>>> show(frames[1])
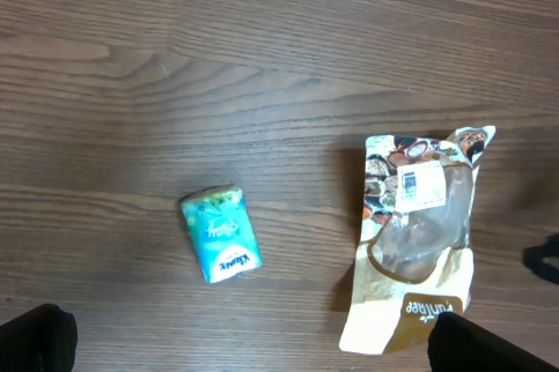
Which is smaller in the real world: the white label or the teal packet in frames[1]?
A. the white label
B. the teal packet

A. the white label

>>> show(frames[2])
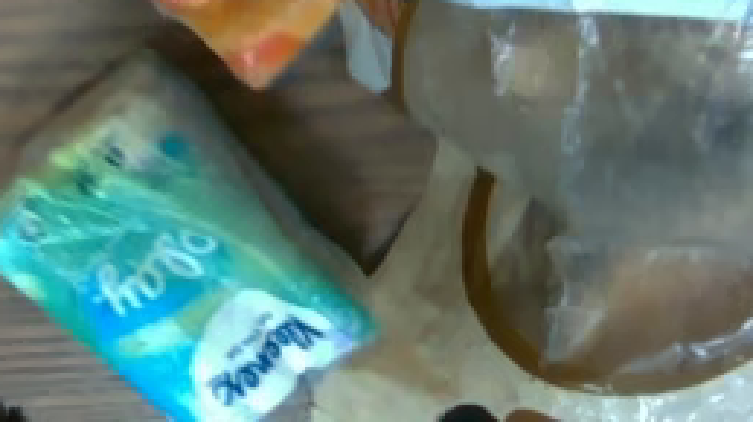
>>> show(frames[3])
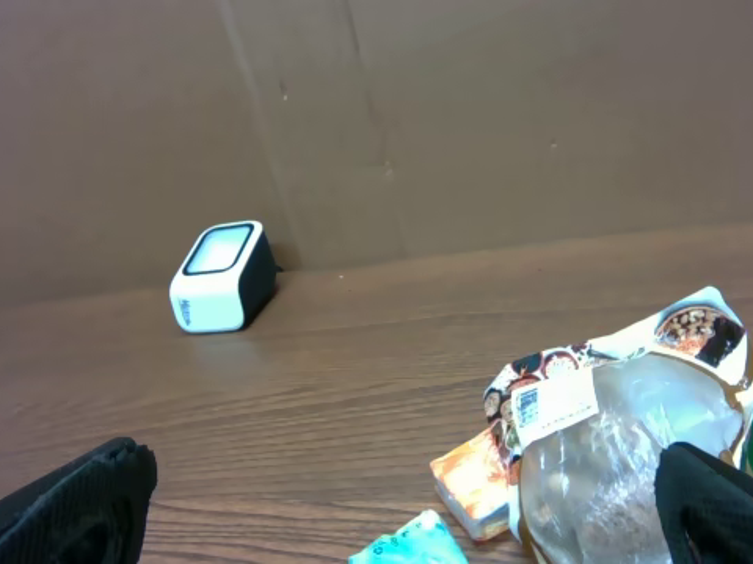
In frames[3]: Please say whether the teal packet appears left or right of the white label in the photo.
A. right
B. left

B. left

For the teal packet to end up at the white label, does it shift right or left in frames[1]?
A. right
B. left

A. right

